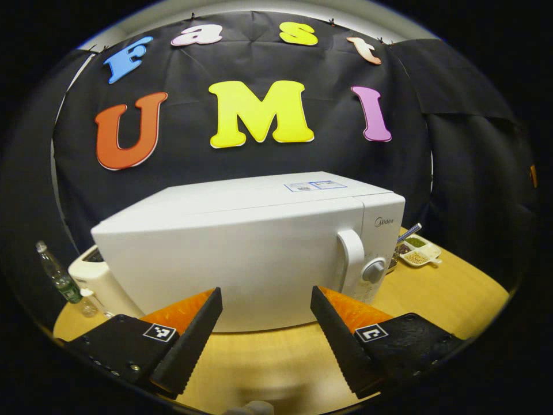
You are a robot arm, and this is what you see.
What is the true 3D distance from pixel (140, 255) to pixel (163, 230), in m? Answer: Around 0.054 metres.
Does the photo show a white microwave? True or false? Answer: True.
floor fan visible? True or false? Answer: False.
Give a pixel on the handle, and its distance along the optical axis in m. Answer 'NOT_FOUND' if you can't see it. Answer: (352, 262), 0.177 metres
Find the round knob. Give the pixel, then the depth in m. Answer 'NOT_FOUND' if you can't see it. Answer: (374, 271), 0.216 metres
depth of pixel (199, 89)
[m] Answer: Around 0.458 metres.
